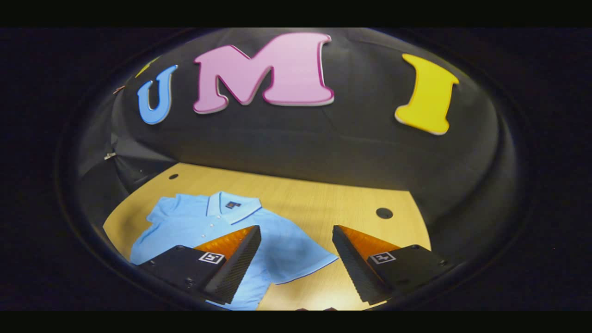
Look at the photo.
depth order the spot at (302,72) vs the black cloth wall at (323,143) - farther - The black cloth wall at (323,143).
